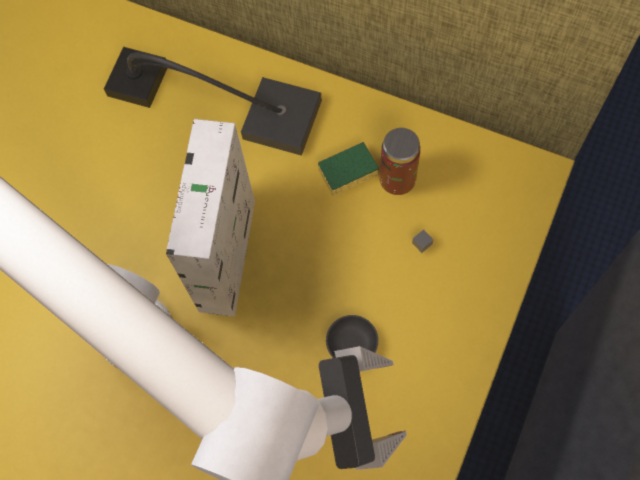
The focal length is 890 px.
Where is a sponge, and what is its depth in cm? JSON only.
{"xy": [348, 168], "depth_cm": 148.6}
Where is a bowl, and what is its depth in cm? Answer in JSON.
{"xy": [351, 334], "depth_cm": 140.8}
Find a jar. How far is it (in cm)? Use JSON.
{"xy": [399, 161], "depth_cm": 137.8}
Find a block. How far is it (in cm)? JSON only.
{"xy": [422, 241], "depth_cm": 144.0}
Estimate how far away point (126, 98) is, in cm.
156.6
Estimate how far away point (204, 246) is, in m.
1.182
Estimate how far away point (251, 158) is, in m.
1.532
